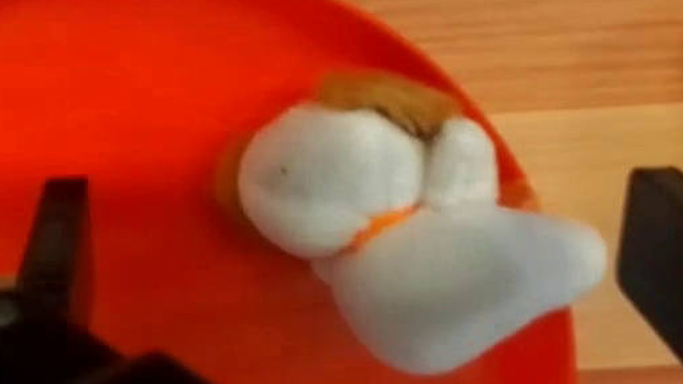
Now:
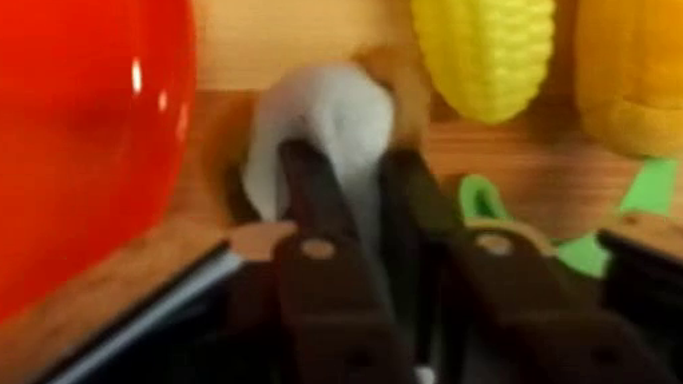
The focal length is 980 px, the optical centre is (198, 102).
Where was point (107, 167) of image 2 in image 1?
out of view
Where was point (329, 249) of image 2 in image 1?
on the gripper
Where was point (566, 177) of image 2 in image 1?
out of view
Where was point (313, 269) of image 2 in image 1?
on the gripper
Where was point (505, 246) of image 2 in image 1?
on the gripper
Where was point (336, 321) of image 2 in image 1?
on the gripper
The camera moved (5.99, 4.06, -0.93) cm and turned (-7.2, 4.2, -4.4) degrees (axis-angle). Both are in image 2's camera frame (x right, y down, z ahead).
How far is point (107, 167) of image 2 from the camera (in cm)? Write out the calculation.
Match in image 1: out of view, so can't triangulate
Depth ≈ 24.9 cm
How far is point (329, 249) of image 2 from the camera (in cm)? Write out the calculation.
Match in image 1: it moves with the camera, so can't triangulate
Depth ≈ 12.4 cm
